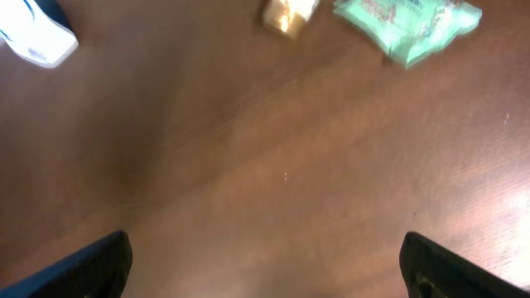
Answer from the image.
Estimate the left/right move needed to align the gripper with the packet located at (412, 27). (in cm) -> Estimate: 16.9 cm to the right.
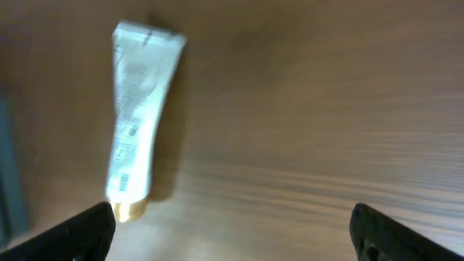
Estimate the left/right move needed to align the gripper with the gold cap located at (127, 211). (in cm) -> Estimate: 12.3 cm to the left.
